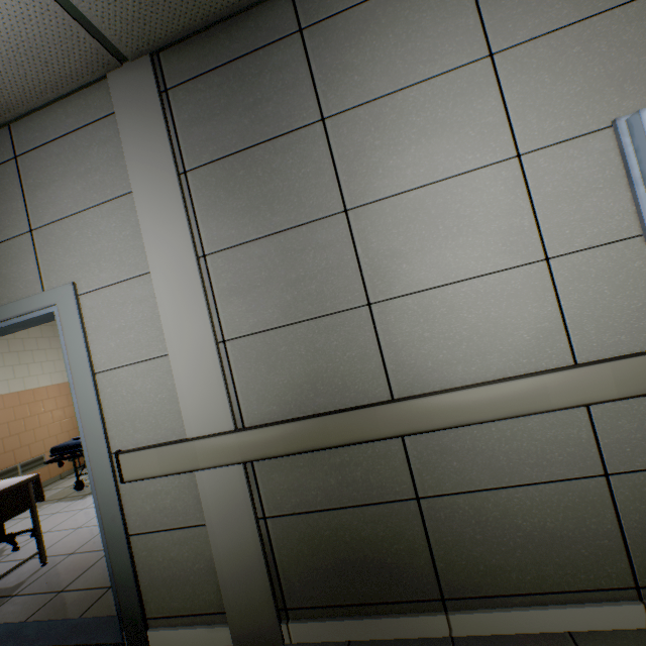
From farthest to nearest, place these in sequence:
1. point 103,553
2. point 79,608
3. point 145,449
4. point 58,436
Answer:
point 58,436 → point 103,553 → point 79,608 → point 145,449

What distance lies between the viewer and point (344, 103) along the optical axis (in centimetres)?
163

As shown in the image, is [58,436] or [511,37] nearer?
[511,37]

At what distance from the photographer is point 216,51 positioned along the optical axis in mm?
1769

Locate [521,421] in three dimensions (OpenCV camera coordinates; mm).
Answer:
(906, 450, 1476)

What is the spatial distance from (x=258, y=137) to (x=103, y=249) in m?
1.14

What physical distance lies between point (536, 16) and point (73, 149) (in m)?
2.55

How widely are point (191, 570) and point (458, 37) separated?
10.1 ft

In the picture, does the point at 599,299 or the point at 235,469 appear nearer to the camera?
the point at 599,299

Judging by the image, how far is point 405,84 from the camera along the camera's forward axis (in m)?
1.57

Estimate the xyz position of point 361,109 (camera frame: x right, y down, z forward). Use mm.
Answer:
(194, -1064, 1610)

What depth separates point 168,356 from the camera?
1.85 metres

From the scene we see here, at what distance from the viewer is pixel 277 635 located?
5.56 feet

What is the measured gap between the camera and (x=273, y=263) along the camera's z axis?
171cm

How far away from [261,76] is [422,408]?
6.22 ft

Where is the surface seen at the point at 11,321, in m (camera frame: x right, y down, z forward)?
(-2.00, -0.01, 2.08)

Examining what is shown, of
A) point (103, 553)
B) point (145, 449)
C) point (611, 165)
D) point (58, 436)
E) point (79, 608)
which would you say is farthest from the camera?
point (58, 436)

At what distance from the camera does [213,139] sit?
1.78 metres

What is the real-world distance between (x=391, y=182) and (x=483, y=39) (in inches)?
29.4

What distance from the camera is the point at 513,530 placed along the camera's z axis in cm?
149

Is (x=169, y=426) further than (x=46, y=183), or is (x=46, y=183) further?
(x=46, y=183)

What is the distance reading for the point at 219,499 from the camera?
175 centimetres

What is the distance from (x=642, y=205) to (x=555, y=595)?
1.70 meters
